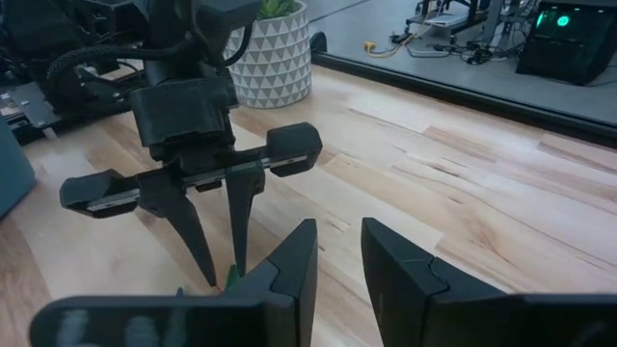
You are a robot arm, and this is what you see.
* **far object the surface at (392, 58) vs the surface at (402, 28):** surface at (402, 28)
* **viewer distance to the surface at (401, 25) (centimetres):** 353
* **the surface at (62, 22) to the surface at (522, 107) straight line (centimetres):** 61
